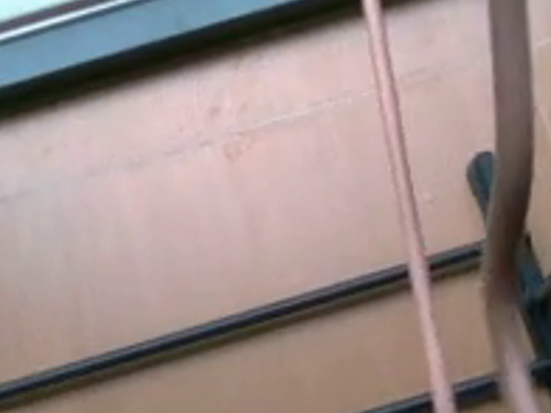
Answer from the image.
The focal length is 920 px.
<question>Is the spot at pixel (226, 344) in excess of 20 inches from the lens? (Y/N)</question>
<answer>Y</answer>
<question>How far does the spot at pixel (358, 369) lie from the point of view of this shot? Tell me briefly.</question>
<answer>It's roughly 43.1 inches from the lens.</answer>
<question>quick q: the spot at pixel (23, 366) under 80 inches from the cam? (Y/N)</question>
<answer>Y</answer>
